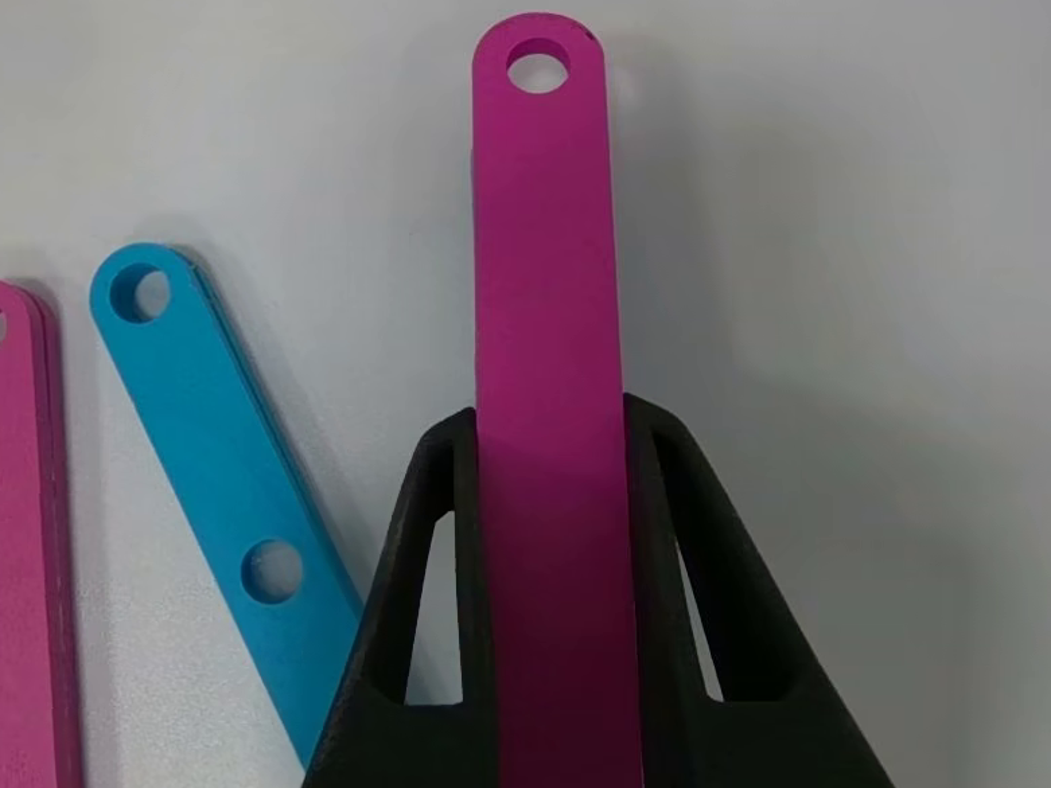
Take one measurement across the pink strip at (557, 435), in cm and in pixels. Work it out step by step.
True span ≈ 2.0 cm
Endpoints: (477, 440), (626, 432)
Apparent span = √((626 − 477)² + (440 − 432)²) = 149 px
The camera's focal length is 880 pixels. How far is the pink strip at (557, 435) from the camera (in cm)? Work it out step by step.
Depth = focal length × true span / apparent span = 880 × 2.0 / 149 = 11.8 cm
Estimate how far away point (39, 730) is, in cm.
13.9
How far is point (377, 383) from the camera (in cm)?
14.7
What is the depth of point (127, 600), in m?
0.147
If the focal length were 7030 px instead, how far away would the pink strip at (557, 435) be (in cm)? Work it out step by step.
Depth = focal length × true span / apparent span = 7030 × 2.0 / 149 = 94.4 cm
